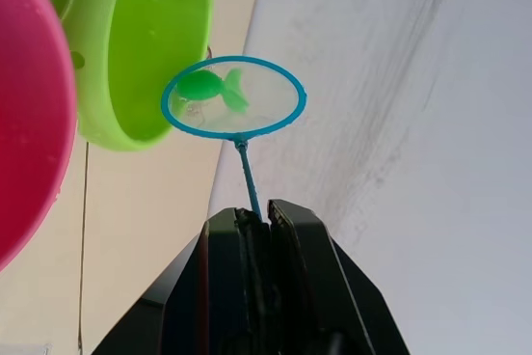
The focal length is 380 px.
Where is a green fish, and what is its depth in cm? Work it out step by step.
Pixel: (200, 85)
Edge pixels: (176, 90), (241, 90)
Size in pixels = 241 - 176 = 65 px
Actual size: about 3.6 cm
Distance from the camera = focal length * actual size / size in pixels = 380 * 3.6 / 65 = 21.0 cm
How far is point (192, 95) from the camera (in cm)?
20.5
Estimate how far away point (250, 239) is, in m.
0.08
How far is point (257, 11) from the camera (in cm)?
58.0
